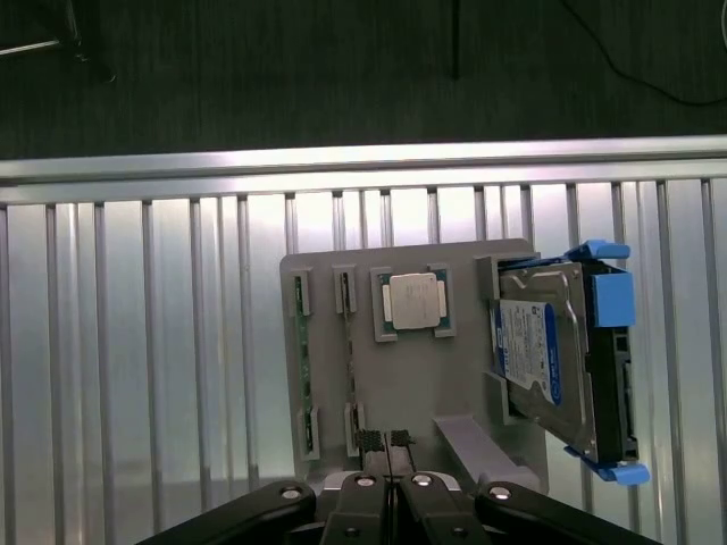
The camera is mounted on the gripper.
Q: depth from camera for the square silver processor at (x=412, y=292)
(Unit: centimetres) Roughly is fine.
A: About 35 cm.
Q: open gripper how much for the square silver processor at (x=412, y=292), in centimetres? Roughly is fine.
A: About 4 cm.
